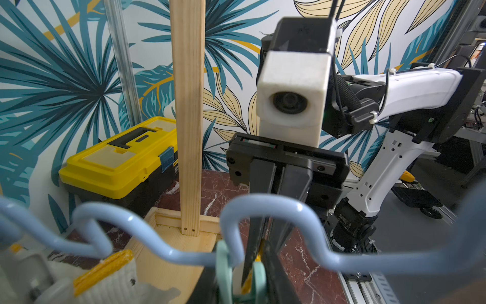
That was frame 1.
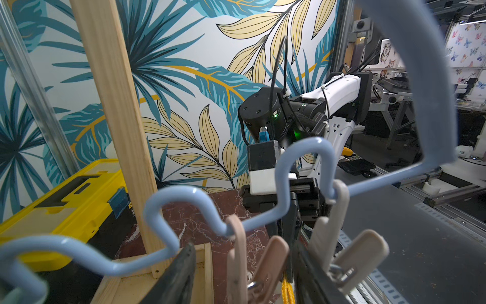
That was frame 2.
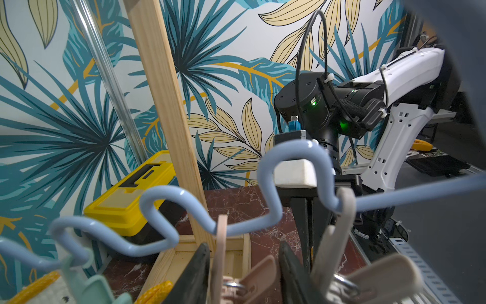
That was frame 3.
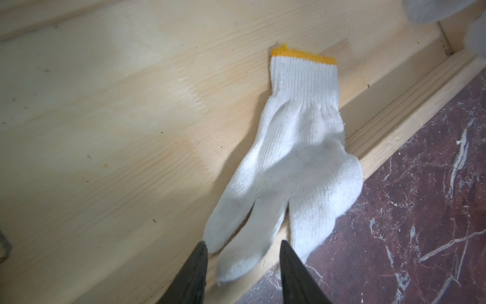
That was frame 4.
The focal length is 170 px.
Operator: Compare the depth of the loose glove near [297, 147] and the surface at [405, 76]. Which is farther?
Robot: The surface at [405, 76], I'd say.
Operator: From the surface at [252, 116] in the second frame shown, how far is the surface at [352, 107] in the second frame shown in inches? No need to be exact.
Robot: 14 inches
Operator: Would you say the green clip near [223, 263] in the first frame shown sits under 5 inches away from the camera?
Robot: yes
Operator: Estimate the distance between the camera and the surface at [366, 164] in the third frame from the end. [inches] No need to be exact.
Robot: About 34 inches.
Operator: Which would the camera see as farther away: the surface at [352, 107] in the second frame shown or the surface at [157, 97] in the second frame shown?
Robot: My answer is the surface at [157, 97] in the second frame shown.
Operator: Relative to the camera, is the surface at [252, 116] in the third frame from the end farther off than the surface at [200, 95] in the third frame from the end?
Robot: no
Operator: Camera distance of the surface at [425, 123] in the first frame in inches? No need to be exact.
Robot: 13 inches, roughly.
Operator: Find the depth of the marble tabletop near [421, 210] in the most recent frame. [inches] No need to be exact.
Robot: Roughly 8 inches from the viewpoint.
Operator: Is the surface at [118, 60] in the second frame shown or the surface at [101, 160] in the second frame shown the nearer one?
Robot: Closer: the surface at [118, 60] in the second frame shown
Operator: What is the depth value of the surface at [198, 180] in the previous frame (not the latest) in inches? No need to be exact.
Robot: That's 15 inches.
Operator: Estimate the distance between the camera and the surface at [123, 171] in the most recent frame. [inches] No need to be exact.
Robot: I'd estimate 5 inches.
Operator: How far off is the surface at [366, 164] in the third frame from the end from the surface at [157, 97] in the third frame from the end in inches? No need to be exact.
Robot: About 39 inches.
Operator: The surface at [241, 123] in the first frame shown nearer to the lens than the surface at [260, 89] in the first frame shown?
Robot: no
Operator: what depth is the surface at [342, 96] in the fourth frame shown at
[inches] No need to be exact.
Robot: Maybe 8 inches.
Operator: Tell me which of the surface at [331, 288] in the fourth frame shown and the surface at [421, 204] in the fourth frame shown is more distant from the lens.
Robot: The surface at [421, 204] in the fourth frame shown, it's more distant.
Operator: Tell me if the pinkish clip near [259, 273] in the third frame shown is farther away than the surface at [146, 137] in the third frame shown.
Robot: no
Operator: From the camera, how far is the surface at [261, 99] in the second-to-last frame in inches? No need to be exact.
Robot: Close to 25 inches.
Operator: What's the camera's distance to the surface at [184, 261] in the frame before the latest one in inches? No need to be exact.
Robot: Roughly 19 inches from the viewpoint.
